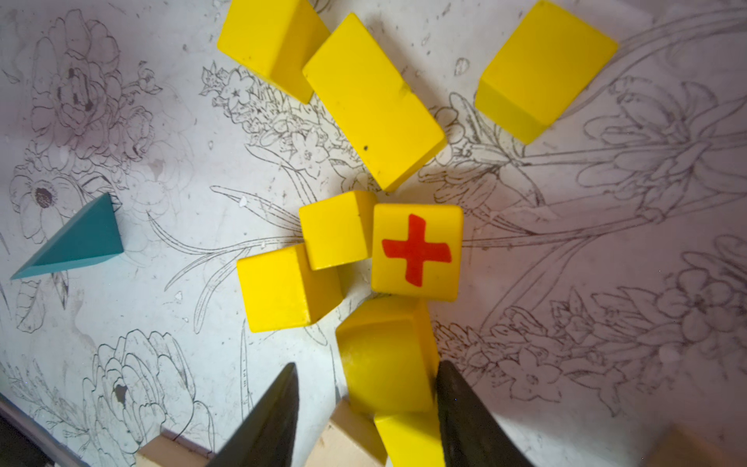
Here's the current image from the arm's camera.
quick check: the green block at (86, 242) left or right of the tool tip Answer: Left!
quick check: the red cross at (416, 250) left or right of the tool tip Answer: Right!
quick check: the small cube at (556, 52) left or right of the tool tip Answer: Right!
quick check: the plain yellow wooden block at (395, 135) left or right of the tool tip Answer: Right!
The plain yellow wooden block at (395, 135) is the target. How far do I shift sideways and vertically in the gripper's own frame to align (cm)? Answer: You'd move 1.0cm right and 7.3cm up.
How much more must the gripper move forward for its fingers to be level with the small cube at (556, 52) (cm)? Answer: About 2.5cm.
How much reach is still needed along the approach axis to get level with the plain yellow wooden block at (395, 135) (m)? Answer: Still 0.042m.
